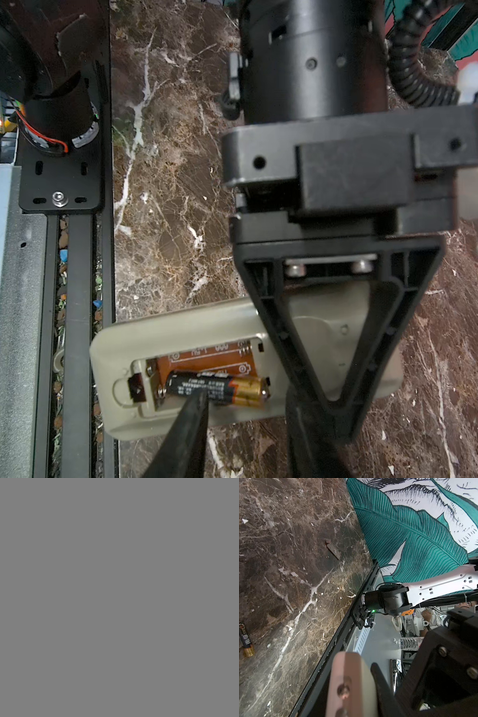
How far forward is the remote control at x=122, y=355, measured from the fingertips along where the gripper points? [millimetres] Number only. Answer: 22
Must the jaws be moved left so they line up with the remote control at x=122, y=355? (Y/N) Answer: Y
